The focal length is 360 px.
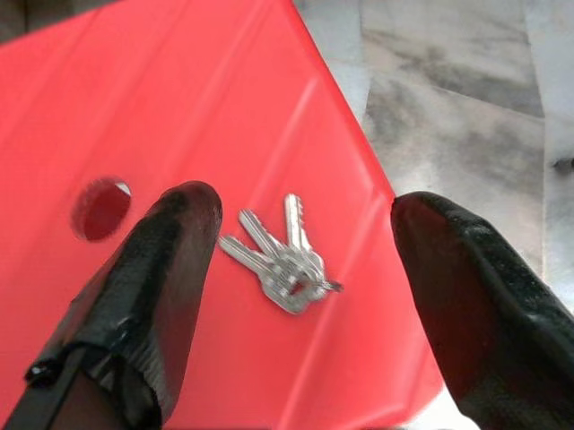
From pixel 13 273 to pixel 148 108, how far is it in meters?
0.088

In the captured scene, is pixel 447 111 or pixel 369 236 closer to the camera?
pixel 369 236

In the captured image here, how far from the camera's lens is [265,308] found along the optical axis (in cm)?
13.0

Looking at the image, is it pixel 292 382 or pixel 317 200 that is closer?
pixel 292 382

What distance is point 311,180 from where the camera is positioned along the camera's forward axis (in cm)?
14.9

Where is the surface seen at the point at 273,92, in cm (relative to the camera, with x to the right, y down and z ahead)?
(-0.5, -5.4, 16.3)

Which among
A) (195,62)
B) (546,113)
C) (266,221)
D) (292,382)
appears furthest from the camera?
(546,113)

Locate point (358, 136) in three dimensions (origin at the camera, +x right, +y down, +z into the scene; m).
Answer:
(0.032, -0.032, 0.154)

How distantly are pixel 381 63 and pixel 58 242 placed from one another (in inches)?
26.78

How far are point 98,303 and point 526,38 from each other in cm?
85.8

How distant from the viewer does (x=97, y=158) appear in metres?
0.158

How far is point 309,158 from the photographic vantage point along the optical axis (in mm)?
152

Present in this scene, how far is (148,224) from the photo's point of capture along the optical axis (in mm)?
69

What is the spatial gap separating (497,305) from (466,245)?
0.012 meters

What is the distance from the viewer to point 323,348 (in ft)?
0.414

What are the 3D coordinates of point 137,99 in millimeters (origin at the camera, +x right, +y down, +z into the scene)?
(-68, -51, 165)

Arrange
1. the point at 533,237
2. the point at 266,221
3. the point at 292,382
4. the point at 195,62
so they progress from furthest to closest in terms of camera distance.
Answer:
the point at 533,237 > the point at 195,62 > the point at 266,221 > the point at 292,382

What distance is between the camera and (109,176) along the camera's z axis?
155mm

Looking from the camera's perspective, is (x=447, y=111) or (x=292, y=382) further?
(x=447, y=111)

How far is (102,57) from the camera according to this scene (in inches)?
6.93

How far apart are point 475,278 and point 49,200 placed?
0.537 feet

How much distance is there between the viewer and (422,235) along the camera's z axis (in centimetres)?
8.1

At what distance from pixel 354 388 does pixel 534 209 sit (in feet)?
1.904
